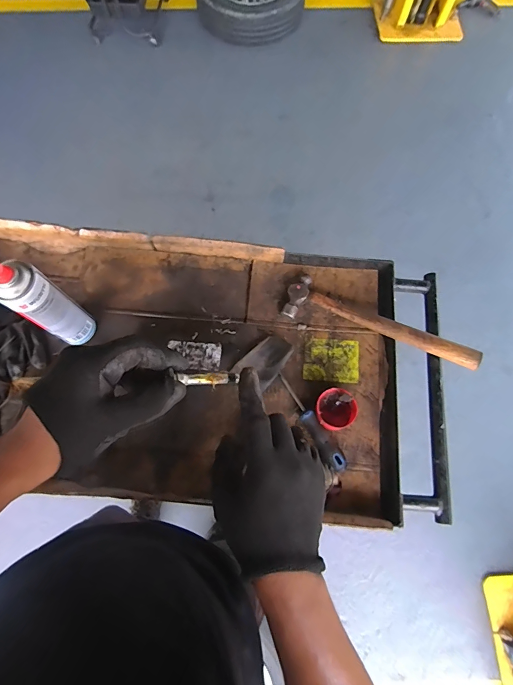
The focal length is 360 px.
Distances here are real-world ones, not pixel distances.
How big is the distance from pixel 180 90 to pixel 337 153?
92.7 cm

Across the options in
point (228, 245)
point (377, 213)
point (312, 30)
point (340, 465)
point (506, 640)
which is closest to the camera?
point (340, 465)

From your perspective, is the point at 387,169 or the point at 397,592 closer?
the point at 397,592

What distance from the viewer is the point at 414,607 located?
3.935ft

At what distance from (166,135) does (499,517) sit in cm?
223.1

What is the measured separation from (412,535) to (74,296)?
131.9 cm

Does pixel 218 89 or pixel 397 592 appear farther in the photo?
pixel 218 89

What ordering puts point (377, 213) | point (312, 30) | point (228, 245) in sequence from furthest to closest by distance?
point (312, 30) > point (377, 213) > point (228, 245)

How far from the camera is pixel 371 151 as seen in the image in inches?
69.43

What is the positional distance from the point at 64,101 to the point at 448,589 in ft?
8.903

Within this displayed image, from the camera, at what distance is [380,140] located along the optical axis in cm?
180.8

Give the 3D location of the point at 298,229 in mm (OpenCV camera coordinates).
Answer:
(188, -510, 1626)

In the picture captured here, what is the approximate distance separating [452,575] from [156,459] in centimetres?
119.2

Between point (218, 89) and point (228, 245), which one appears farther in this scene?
point (218, 89)

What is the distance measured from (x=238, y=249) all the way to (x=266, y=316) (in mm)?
135

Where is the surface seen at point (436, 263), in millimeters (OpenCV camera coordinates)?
(791, -349, 1579)

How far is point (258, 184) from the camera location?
1700 mm

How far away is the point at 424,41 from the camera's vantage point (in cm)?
192.3

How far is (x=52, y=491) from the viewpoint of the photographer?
53.8 centimetres

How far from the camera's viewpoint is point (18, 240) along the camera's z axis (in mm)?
706

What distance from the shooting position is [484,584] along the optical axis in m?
1.231

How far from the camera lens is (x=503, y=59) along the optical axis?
1.879 meters

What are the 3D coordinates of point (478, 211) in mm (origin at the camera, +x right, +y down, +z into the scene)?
(1033, -607, 1666)
